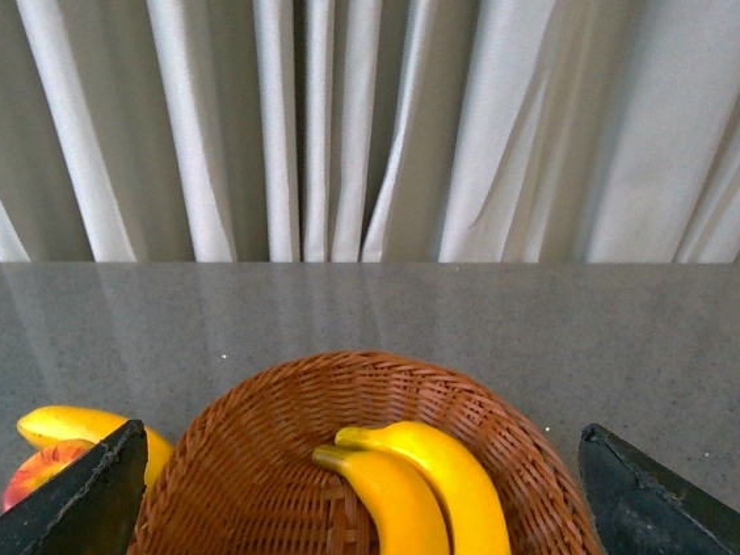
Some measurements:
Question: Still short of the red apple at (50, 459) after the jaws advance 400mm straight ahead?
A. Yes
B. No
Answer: B

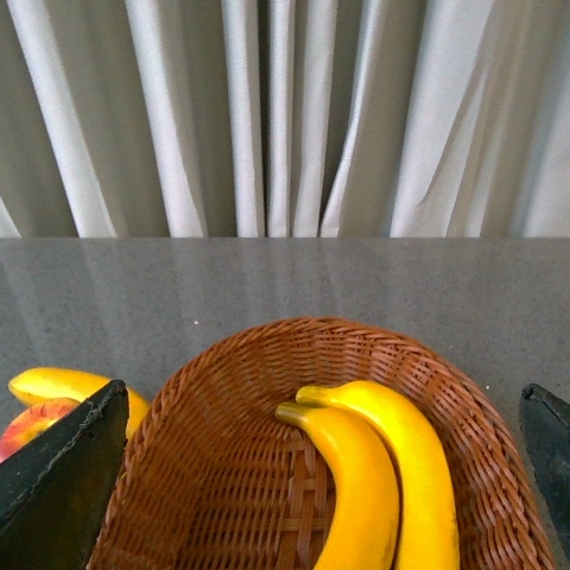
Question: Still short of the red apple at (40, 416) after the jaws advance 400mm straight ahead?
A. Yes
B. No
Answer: B

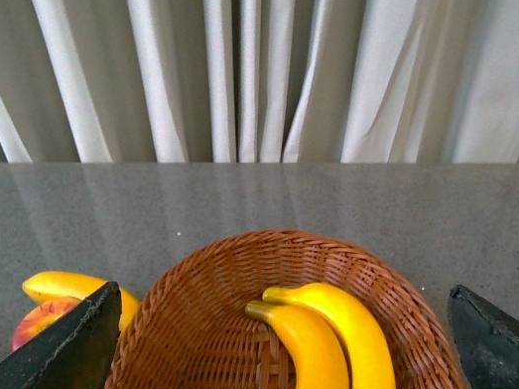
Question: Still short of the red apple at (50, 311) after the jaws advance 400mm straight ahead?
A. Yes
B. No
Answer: B

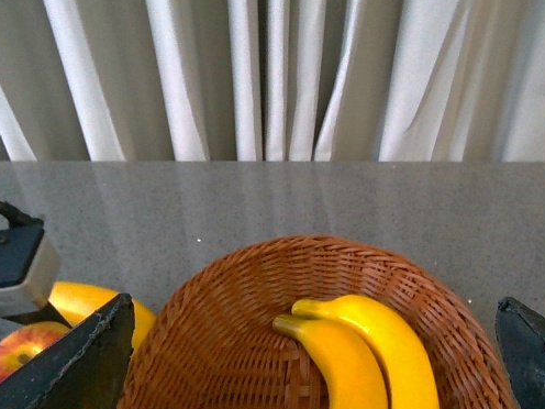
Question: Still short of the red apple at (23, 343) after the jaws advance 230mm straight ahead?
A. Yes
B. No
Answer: B

